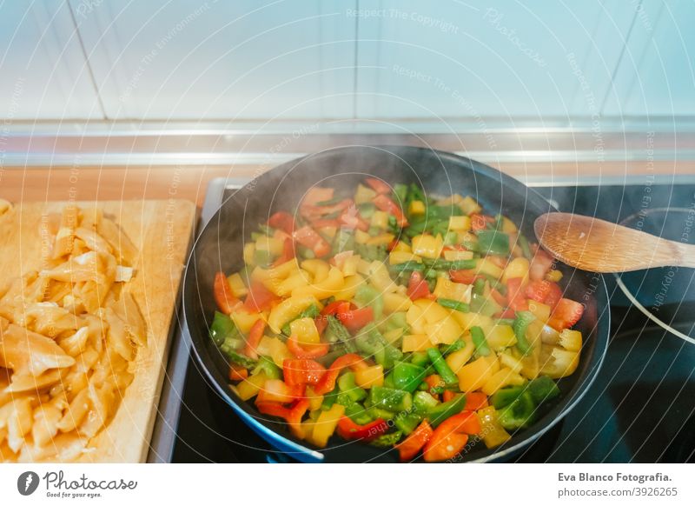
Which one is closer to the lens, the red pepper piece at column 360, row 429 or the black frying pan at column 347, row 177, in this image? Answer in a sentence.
Comparing the red pepper piece at column 360, row 429 and the black frying pan at column 347, row 177, the smaller distance from the camera belongs to the red pepper piece.
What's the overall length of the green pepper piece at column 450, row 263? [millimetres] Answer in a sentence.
The overall length of the green pepper piece at column 450, row 263 works out to 39 millimetres.
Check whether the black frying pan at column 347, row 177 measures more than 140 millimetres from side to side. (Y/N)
Y
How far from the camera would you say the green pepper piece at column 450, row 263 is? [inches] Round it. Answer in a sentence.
The green pepper piece at column 450, row 263 lies at roughly 23 inches from the camera.
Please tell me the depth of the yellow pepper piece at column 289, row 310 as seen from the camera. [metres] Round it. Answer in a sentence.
Seen from the camera, the yellow pepper piece at column 289, row 310 lies at a depth of 0.55 metres.
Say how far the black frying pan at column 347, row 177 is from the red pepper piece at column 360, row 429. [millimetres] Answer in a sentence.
Between the black frying pan at column 347, row 177 and the red pepper piece at column 360, row 429, the distance is 212 millimetres.
